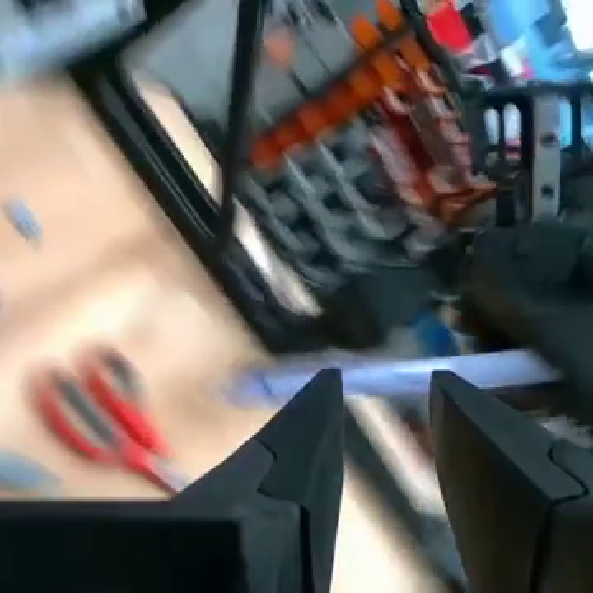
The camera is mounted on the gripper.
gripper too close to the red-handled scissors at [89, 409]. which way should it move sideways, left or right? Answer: right
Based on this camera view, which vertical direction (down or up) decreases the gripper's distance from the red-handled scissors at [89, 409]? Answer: down
